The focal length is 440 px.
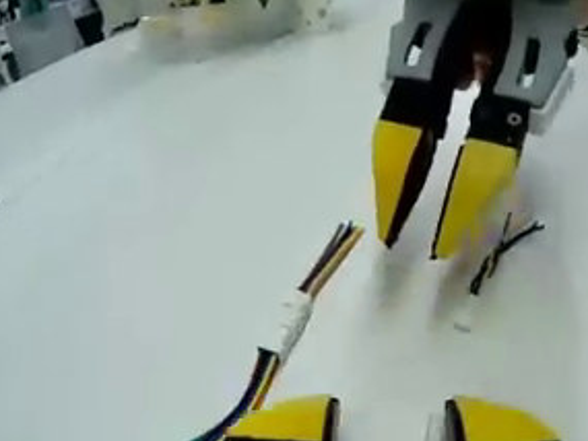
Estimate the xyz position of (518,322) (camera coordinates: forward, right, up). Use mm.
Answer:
(167, 95, -46)

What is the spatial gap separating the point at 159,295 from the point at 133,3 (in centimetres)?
154.8

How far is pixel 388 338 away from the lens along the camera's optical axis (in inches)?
6.89

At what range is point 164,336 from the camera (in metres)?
0.194

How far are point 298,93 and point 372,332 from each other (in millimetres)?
323

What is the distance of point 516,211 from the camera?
23.3 centimetres

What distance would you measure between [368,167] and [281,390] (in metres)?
0.179

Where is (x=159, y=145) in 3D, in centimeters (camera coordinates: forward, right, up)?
(38.2, -12.5, 6.5)

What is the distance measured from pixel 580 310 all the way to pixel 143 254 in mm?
235

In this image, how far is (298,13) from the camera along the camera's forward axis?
0.691 m

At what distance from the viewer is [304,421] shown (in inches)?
3.89

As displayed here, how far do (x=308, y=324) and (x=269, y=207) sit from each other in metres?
0.101

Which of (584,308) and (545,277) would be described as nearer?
(584,308)

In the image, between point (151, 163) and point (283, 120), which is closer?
point (151, 163)

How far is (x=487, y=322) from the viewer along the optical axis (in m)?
0.172

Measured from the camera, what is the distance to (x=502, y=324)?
0.168 meters

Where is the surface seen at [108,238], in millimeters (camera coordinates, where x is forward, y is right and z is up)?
(268, -123, -12)

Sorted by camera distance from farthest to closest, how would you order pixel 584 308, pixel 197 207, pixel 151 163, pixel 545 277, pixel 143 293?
pixel 151 163
pixel 197 207
pixel 143 293
pixel 545 277
pixel 584 308

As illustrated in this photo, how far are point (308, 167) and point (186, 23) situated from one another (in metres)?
0.515

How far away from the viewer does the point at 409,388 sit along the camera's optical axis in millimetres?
153

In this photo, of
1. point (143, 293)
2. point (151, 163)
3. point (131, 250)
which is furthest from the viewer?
point (151, 163)

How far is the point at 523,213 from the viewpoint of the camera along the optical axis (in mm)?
231

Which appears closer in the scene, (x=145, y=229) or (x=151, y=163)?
(x=145, y=229)
